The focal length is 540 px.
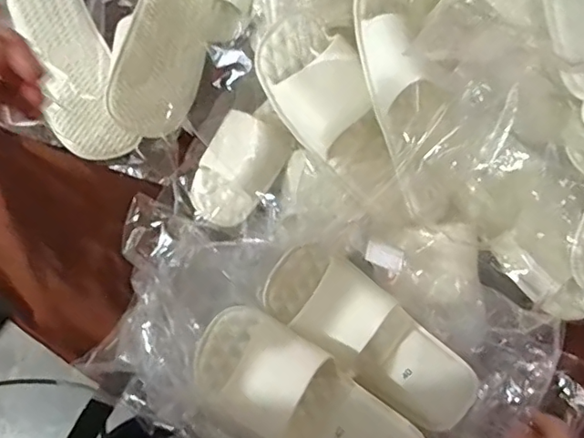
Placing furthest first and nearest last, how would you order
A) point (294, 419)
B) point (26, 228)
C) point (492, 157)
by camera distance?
1. point (26, 228)
2. point (294, 419)
3. point (492, 157)

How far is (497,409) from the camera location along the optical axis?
53.2cm

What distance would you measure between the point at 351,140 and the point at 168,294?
0.804 feet

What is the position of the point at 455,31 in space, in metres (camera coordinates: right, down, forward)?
(0.146, -0.167, 0.485)

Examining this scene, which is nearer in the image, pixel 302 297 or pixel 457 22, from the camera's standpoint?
pixel 457 22

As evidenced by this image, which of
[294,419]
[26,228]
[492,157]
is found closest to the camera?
[492,157]

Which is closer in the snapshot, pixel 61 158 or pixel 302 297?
pixel 302 297

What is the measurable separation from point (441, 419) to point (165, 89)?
0.465m

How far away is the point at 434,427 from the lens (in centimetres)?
52.4

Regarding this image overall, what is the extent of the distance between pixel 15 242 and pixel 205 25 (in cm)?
32.5

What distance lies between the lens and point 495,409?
0.532m

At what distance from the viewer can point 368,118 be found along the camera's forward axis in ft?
1.837

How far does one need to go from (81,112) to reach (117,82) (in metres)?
0.055

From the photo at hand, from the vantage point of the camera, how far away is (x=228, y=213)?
0.588 meters

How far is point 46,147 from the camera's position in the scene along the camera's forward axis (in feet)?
2.051

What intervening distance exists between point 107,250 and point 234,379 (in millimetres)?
235

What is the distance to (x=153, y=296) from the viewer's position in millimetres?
533

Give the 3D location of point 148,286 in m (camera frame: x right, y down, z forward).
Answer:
(-0.142, 0.067, 0.530)

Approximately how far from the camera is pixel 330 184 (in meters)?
0.535

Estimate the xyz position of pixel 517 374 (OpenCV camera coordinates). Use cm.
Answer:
(22.8, 15.8, 53.3)

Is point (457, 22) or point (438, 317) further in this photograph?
point (438, 317)

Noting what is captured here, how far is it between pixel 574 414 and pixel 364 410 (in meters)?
0.215

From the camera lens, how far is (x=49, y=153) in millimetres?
617
